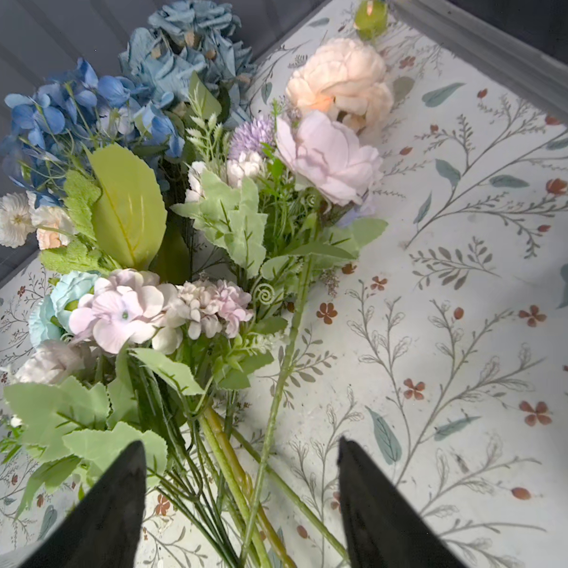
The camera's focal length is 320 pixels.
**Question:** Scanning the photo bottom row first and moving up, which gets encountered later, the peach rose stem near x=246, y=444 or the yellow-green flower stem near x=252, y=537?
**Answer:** the peach rose stem

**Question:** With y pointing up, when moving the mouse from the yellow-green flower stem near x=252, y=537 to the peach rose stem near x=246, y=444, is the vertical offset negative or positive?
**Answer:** positive

